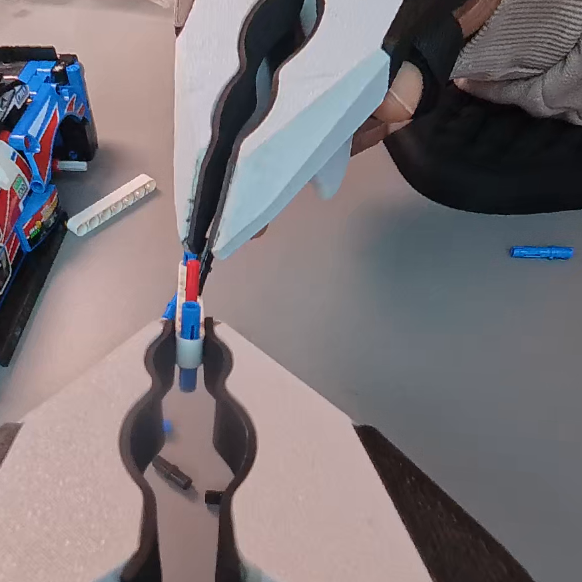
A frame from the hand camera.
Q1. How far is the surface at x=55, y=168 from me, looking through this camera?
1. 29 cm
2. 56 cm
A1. 1

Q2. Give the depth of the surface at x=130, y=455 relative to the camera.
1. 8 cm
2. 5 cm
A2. 1

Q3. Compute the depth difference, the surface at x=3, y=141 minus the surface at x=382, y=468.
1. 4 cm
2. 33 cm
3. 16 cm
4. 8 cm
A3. 3

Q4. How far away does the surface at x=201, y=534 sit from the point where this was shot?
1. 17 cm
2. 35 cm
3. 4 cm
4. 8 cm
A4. 1

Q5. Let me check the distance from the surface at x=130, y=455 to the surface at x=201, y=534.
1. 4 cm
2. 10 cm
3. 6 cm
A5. 2

